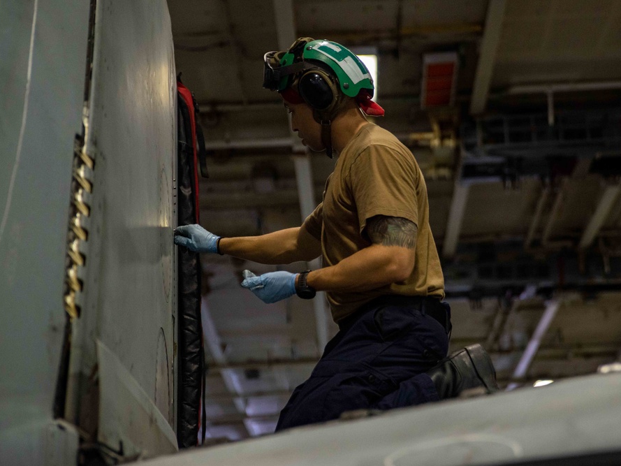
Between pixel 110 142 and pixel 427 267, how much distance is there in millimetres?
1166

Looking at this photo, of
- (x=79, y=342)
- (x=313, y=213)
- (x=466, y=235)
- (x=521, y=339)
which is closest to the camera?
(x=79, y=342)

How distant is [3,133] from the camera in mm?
1650

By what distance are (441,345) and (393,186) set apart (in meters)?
0.54

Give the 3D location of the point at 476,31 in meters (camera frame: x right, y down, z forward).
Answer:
(1.54, -1.87, 7.28)

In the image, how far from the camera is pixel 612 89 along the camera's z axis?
829 centimetres

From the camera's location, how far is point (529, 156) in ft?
27.2

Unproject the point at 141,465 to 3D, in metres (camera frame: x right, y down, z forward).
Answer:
(-0.32, 0.44, 1.48)

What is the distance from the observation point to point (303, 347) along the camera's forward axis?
41.0 ft

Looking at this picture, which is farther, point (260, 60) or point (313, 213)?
point (260, 60)

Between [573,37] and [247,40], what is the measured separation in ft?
10.3

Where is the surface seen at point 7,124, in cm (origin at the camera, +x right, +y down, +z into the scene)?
(-64, -23, 166)

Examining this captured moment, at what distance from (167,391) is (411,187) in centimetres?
105

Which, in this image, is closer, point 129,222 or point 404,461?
point 404,461

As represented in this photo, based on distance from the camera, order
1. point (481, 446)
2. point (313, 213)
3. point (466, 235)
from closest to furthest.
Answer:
point (481, 446) < point (313, 213) < point (466, 235)

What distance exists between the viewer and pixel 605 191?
9.24 meters

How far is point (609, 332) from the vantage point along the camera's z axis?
12.6 metres

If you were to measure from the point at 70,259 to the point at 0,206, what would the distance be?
0.18 m

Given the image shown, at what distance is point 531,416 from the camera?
4.14ft

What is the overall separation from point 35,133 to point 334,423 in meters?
0.88

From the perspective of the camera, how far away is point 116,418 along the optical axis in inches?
67.5

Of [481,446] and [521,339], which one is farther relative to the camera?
[521,339]

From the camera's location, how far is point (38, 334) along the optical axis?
5.04 feet
